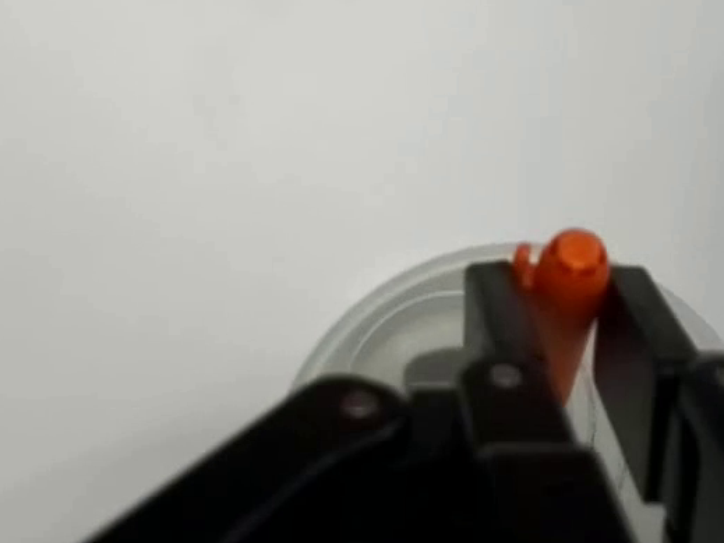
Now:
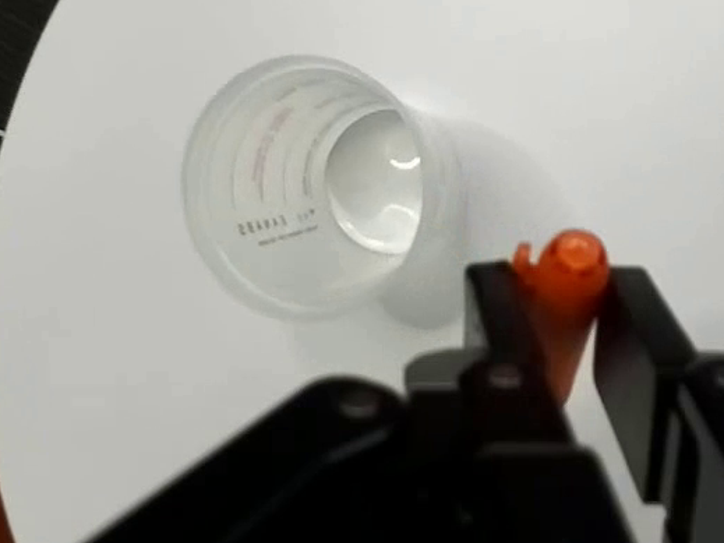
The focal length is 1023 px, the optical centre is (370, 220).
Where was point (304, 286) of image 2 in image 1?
out of view
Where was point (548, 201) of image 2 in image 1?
hidden
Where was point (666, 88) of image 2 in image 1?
out of view
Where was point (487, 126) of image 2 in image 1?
hidden
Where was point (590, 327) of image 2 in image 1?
on the gripper
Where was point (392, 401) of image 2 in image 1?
on the gripper
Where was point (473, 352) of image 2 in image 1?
on the gripper
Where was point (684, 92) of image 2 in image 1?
out of view
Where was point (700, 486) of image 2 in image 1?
on the gripper
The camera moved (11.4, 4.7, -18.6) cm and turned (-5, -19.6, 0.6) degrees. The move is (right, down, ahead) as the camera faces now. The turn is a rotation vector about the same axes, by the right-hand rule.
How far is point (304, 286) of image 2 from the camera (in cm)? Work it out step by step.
In image 1: out of view, so can't triangulate
Depth ≈ 39.4 cm
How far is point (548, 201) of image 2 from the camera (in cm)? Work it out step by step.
In image 1: hidden, so can't triangulate
Depth ≈ 43.4 cm
